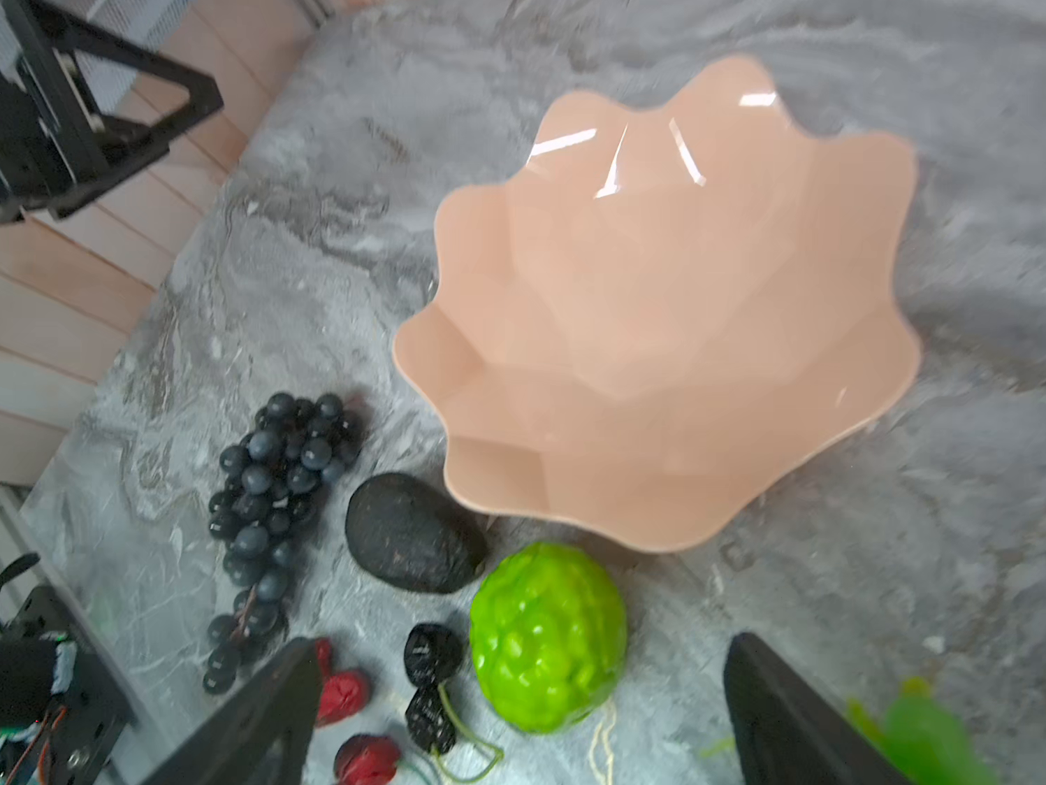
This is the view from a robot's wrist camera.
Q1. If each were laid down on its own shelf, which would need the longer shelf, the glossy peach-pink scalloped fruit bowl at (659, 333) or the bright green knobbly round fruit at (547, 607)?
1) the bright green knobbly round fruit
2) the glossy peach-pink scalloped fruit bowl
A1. 2

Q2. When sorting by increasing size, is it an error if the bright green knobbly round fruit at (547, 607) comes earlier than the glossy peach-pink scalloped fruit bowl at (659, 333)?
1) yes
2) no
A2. 2

